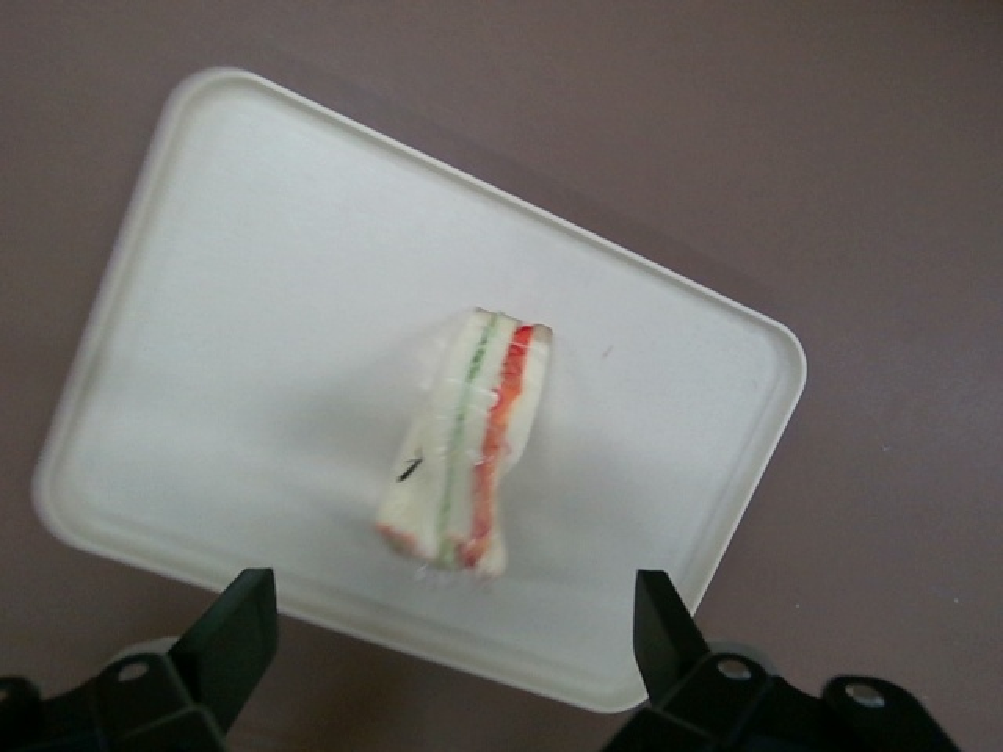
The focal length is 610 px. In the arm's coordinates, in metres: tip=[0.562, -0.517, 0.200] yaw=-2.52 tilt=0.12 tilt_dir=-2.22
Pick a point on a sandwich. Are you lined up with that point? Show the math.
Sandwich: at (470, 448)
Spot straight below the gripper: (444, 433)
Error right in the picture ≈ 0.014 m
Error up in the picture ≈ -0.009 m
Picture right, in the arm's axes = (cos(yaw), sin(yaw)) = (cos(-2.52), sin(-2.52)) = (-0.813, -0.582)
Picture up, in the arm's axes = (-sin(yaw), cos(yaw)) = (0.582, -0.813)
Move = error right × picture right + error up × picture up = 0.014 × (-0.813, -0.582) + (-0.009) × (0.582, -0.813) = (-0.017, -0.001) m
New position = tip + move = (0.562, -0.517) + (-0.017, -0.001) = (0.545, -0.518) m
Distance to move = √((-0.017)² + (-0.001)²) = 0.017 m
Lined up (within 0.02 m)? 0.017 < 0.02, so yes
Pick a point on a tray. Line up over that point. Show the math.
Tray: at (235, 284)
Spot straight below the gripper: (444, 433)
Error right in the picture ≈ -0.110 m
Error up in the picture ≈ 0.086 m
Picture right, in the arm's axes = (cos(yaw), sin(yaw)) = (cos(-2.52), sin(-2.52)) = (-0.813, -0.582)
Picture up, in the arm's axes = (-sin(yaw), cos(yaw)) = (0.582, -0.813)
Move = error right × picture right + error up × picture up = -0.110 × (-0.813, -0.582) + 0.086 × (0.582, -0.813) = (0.139, -0.006) m
New position = tip + move = (0.562, -0.517) + (0.139, -0.006) = (0.701, -0.523) m
Distance to move = √(0.139² + (-0.006)²) = 0.139 m
Lined up before the move (within 0.02 m)? 0.139 ≥ 0.02, so no
